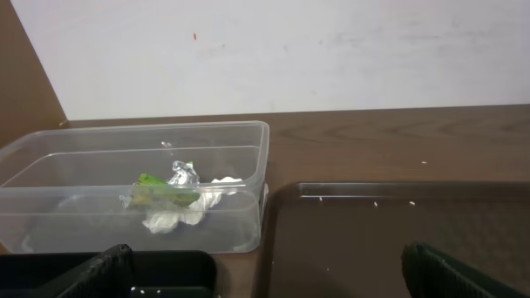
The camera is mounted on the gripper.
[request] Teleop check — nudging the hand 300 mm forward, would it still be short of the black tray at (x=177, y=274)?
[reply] no
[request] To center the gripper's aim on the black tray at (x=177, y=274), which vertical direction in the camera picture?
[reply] down
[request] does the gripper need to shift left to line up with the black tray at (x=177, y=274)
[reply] yes
